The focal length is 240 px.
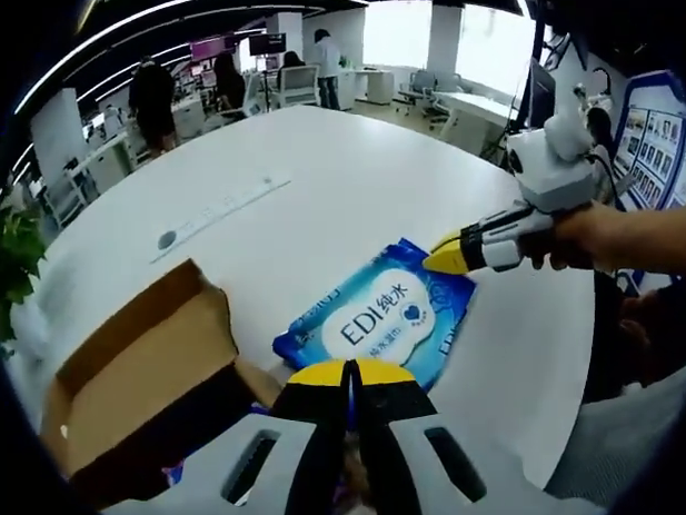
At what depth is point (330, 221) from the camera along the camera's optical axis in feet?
1.079

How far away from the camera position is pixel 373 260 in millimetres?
236

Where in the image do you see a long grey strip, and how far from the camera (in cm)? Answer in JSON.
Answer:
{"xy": [221, 214], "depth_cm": 34.8}

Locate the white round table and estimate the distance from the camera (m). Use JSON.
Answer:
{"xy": [356, 169], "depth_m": 0.434}

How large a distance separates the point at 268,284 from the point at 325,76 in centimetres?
345.9

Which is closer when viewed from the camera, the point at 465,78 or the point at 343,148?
the point at 343,148

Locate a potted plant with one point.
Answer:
(11, 235)

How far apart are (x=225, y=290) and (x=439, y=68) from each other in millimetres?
5142

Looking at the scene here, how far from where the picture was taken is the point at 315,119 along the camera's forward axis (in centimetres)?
69.2

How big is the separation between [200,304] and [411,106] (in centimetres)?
474.5

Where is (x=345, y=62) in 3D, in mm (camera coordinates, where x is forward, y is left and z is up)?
(3261, 5, 3594)

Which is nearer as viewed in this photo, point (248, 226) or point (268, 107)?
point (248, 226)

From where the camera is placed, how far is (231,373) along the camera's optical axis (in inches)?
4.56

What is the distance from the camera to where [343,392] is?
0.265 ft

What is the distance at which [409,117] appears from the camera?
11.464 ft

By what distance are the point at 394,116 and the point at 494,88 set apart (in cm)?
205.6

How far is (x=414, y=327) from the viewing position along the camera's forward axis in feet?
0.623

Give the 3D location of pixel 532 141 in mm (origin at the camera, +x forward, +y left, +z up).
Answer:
(126, -150, 93)

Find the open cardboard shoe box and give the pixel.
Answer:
(139, 363)

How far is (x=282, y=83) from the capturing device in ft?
6.875

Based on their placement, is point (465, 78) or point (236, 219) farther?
point (465, 78)
